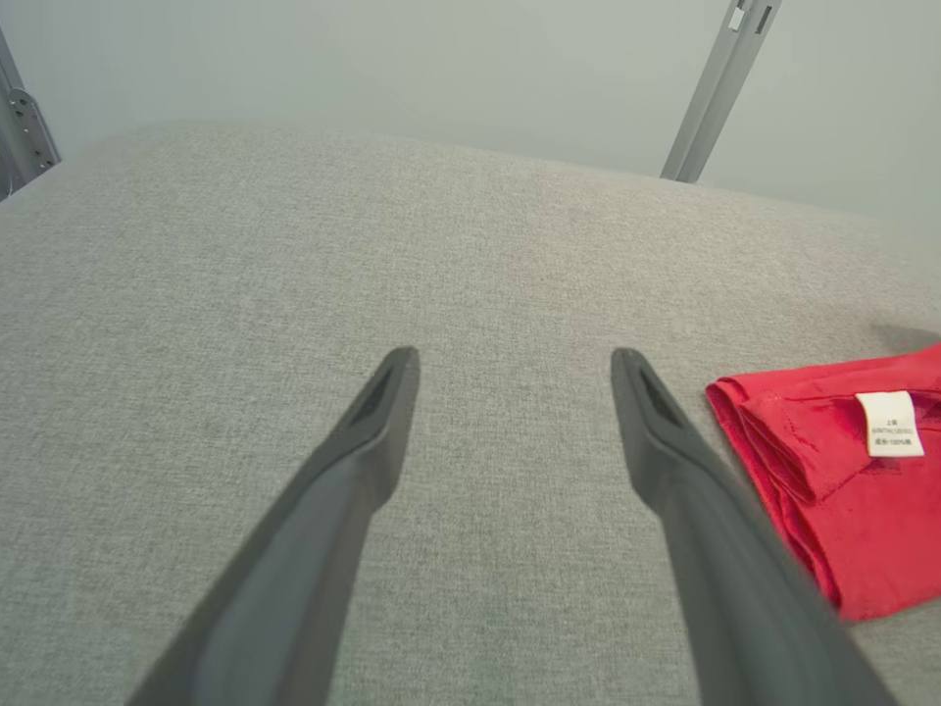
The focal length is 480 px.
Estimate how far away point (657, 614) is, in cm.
17.6
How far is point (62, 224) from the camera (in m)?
0.272
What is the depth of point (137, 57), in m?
0.628
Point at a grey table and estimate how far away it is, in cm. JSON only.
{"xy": [266, 274], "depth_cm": 25.7}
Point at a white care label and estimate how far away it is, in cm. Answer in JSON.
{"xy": [889, 424], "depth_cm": 21.7}
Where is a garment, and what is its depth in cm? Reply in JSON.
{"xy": [932, 511], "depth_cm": 20.9}
